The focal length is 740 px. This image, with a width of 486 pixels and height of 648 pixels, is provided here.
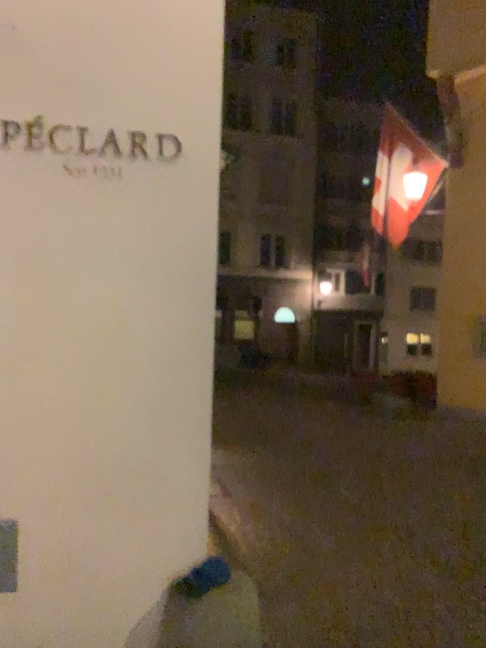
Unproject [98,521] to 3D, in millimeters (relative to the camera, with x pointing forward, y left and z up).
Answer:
(3025, 591, -810)

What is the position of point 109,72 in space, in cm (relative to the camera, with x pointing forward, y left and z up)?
(296, 53, 99)

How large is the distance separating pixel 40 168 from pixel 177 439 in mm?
1210

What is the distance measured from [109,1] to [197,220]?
3.01ft

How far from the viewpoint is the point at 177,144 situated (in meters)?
2.99

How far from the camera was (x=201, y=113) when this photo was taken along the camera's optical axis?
3010 millimetres

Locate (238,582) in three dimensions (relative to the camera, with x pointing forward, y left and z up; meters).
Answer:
(2.98, 0.02, -1.06)

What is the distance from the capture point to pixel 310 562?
4495 millimetres

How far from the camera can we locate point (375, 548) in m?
4.73

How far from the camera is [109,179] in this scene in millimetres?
2979

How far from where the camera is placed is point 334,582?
421cm

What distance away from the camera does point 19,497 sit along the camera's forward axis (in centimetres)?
298

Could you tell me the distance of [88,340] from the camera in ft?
9.83

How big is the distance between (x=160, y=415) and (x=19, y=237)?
900 mm

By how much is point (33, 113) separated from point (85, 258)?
0.59 metres

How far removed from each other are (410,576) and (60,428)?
8.06ft

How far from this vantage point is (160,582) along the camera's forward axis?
10.0 feet

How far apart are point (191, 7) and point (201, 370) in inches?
57.6
